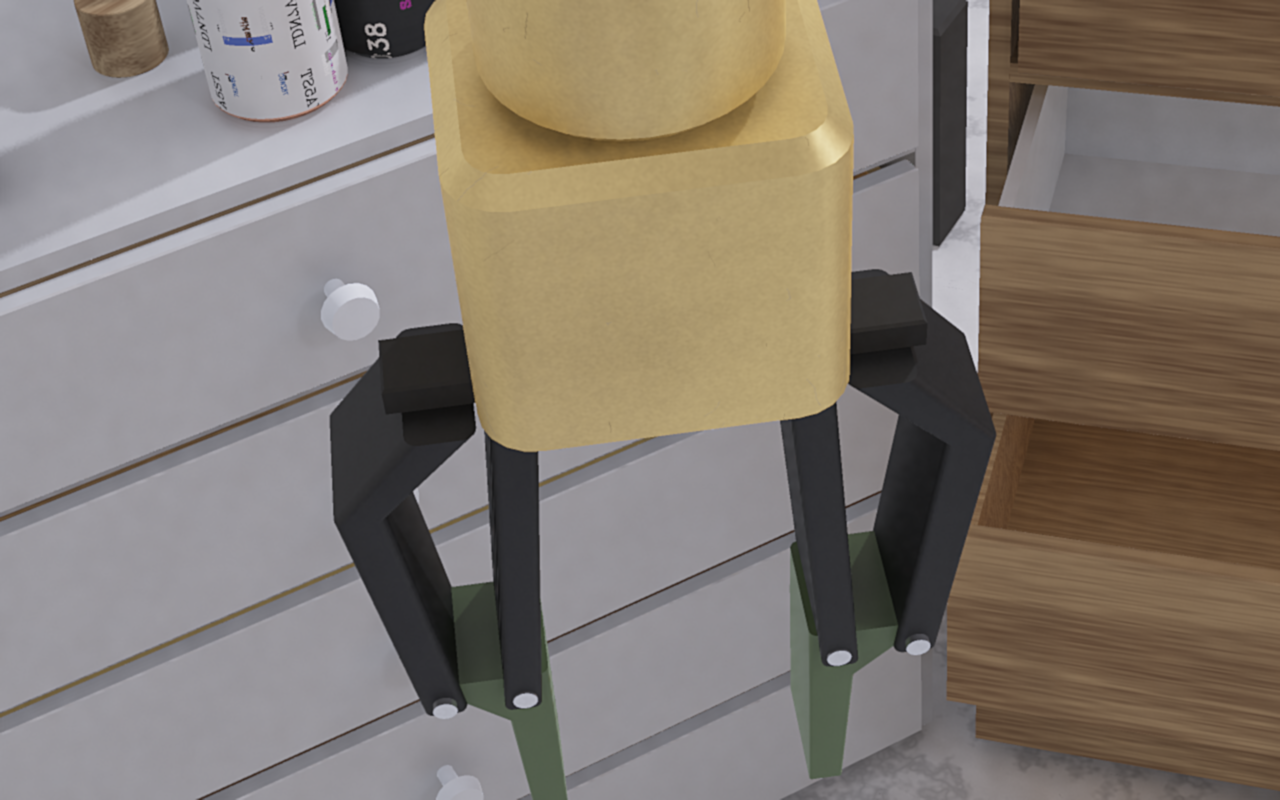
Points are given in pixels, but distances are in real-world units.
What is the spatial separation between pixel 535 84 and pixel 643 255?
30mm

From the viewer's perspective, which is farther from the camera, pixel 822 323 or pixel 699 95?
pixel 822 323

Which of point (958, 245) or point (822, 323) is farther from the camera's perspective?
point (958, 245)

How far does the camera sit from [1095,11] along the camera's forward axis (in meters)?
1.216

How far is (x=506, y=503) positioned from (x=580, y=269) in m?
0.066

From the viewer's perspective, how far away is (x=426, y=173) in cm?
104.5

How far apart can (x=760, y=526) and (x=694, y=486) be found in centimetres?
6.7

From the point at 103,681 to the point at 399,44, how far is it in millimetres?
359

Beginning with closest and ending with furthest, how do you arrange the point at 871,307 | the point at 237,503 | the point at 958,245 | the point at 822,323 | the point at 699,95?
1. the point at 699,95
2. the point at 822,323
3. the point at 871,307
4. the point at 237,503
5. the point at 958,245

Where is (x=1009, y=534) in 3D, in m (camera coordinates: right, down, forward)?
(0.204, 0.074, 1.229)

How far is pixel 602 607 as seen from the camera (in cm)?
128.2

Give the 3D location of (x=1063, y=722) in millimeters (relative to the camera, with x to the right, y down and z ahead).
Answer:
(278, 212, 1464)

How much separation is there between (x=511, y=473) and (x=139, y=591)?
77.8 cm

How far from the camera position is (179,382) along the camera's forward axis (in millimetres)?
1046

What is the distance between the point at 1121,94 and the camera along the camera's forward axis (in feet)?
4.639

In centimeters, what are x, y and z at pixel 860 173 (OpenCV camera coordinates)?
(12.3, -12.7, 124.5)

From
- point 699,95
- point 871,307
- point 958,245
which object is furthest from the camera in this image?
point 958,245

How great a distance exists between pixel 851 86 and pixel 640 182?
2.789ft

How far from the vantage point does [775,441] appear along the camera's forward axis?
1.272 metres

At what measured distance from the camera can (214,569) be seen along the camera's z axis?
3.684 feet

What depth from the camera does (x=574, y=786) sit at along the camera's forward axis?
4.487ft

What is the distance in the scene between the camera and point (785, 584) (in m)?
1.351
